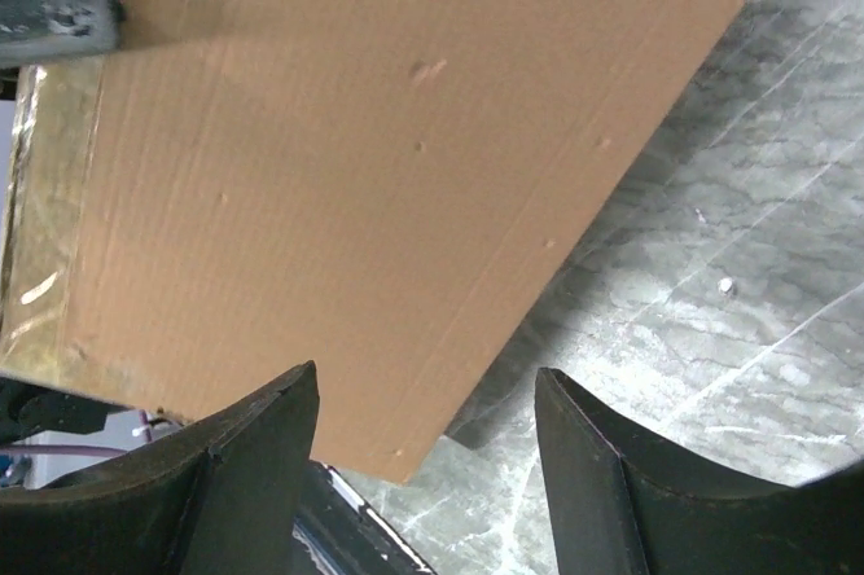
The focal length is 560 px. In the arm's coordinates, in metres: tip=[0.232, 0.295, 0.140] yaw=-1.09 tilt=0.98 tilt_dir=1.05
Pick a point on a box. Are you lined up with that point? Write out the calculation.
Box: at (311, 181)
Spot straight below the gripper: (619, 329)
Offset right in the picture ≈ -0.056 m
Offset up in the picture ≈ 0.057 m
Picture right, in the arm's axes = (cos(yaw), sin(yaw)) = (cos(-1.09), sin(-1.09)) = (0.462, -0.887)
Picture up, in the arm's axes = (-sin(yaw), cos(yaw)) = (0.887, 0.462)
Move = offset right × picture right + offset up × picture up = -0.056 × (0.462, -0.887) + 0.057 × (0.887, 0.462) = (0.025, 0.076) m
Target = tip + move = (0.232, 0.295) + (0.025, 0.076) = (0.257, 0.371) m
Distance to move = √(0.025² + 0.076²) = 0.080 m
Lined up (within 0.02 m)? 0.080 ≥ 0.02, so no
